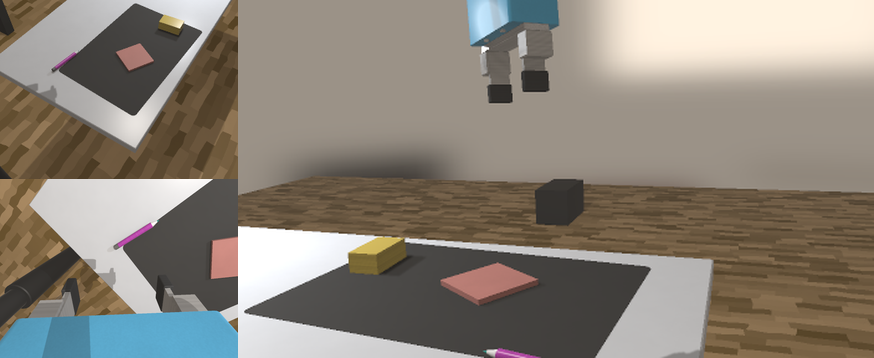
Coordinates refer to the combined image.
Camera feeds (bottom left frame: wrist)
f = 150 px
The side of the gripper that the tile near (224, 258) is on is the right.
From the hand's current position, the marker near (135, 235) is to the right.
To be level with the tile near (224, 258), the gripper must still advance two hundred seventeen millimetres.
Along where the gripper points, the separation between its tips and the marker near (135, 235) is two hundred forty-seven millimetres.
